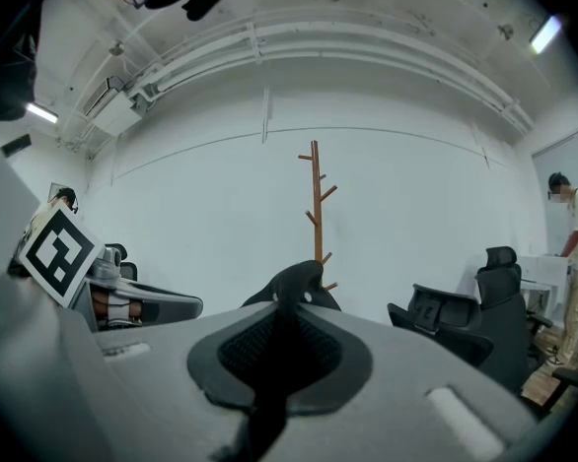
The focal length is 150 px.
1. Where along the depth axis is the surface at (330, 218), counting from the camera, in centimetres?
94.9 cm
2. I'm wondering how far the surface at (269, 170) is from the surface at (272, 191). In centimetres, please.
16.4 cm
3. What's the depth to the surface at (260, 230), in centimetres?
100.1 cm
4. Out of the surface at (181, 192) and the surface at (359, 307), which one is the farther away?
The surface at (181, 192)
5. What distance separates the surface at (252, 244) from the camera, in centimetres?
100.0 cm
